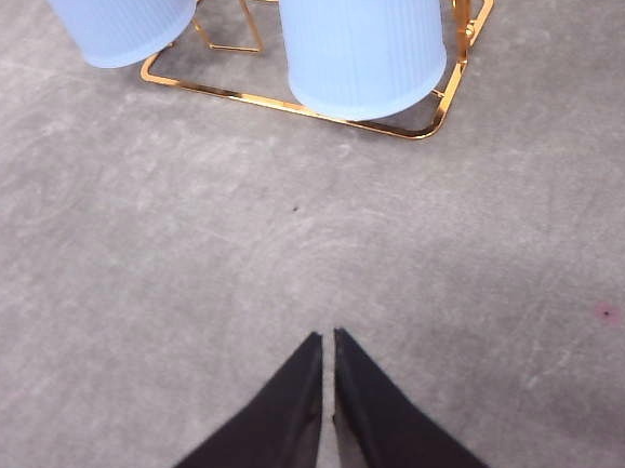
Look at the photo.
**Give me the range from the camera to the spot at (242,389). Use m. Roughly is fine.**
0.23 meters

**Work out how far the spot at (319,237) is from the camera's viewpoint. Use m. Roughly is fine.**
0.26 meters

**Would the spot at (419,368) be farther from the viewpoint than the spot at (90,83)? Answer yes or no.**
No

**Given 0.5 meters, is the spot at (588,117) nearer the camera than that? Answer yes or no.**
Yes

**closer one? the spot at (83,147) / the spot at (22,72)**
The spot at (83,147)

